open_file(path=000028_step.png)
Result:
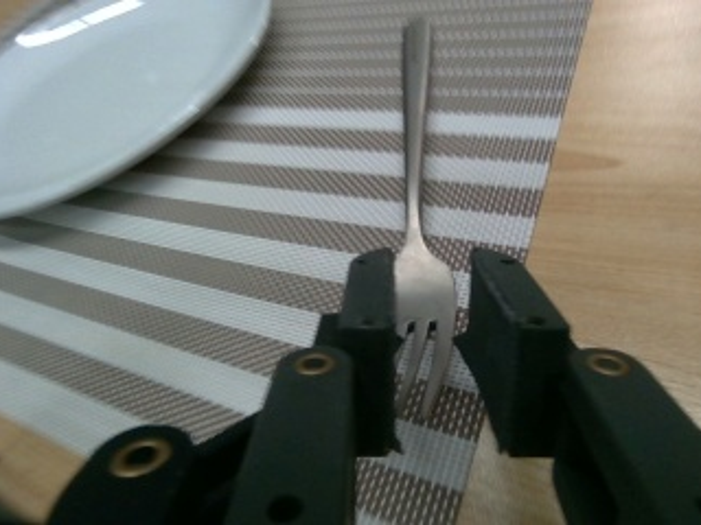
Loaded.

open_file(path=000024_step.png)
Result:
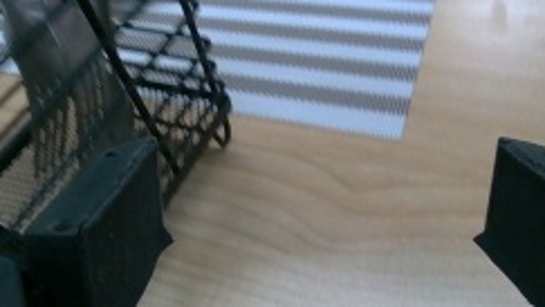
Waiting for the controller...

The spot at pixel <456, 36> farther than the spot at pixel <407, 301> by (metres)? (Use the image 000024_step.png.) 0.082m
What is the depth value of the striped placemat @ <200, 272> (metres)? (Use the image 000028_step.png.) 0.171m
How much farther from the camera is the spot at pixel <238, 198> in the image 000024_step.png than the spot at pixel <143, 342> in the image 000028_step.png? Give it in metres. 0.047m
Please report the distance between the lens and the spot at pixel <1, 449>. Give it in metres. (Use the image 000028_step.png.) 0.155m
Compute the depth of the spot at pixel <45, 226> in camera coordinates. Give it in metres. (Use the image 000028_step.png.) 0.219m
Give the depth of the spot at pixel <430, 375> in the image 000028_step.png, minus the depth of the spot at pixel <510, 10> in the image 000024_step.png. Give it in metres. -0.152m
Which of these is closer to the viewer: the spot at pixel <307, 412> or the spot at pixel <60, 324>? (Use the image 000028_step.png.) The spot at pixel <307, 412>
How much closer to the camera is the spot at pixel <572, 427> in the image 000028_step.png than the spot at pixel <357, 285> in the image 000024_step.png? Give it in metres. 0.108m
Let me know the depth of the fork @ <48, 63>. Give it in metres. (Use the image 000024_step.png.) 0.170m
